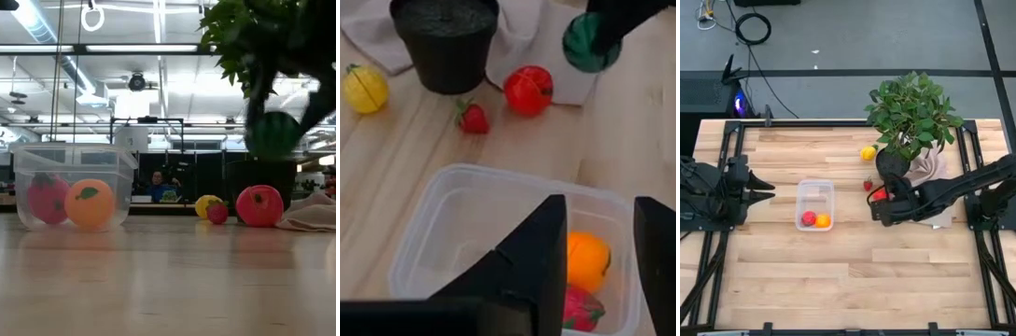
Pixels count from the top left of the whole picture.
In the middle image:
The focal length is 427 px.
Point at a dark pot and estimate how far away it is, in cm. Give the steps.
Location: (445, 32)
Endpoints: (408, 51), (497, 17)
Apparent size = sqrt((497 - 408)^2 + (51 - 17)^2) = 95 px
Real size: about 10.8 cm
Depth = focal length * real size / apparent size = 427 * 10.8 / 95 = 48.5 cm
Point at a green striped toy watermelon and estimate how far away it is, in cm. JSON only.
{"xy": [591, 45], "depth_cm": 42.1}
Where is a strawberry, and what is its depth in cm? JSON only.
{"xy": [474, 116], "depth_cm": 47.7}
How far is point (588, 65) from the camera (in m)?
0.44
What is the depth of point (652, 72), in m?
0.60
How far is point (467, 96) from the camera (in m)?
0.53
